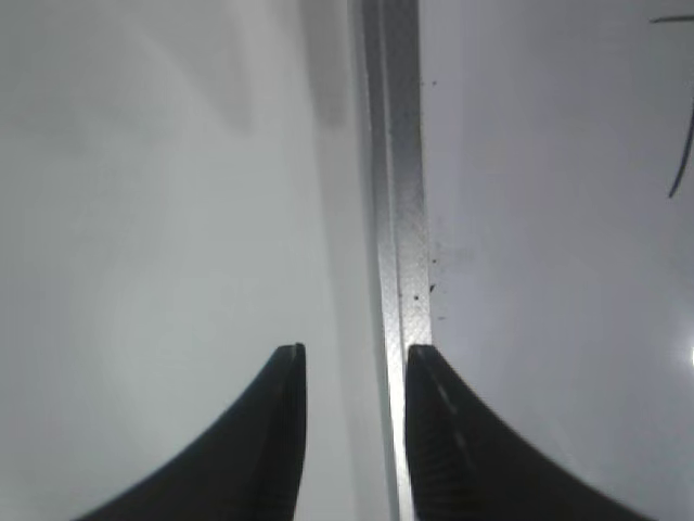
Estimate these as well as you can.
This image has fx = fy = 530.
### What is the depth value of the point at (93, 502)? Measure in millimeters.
245

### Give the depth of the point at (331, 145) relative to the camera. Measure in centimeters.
19.1

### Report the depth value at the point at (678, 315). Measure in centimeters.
21.1

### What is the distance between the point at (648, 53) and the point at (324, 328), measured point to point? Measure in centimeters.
15.0

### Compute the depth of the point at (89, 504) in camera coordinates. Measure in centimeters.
24.5

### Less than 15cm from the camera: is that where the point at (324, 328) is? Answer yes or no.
no

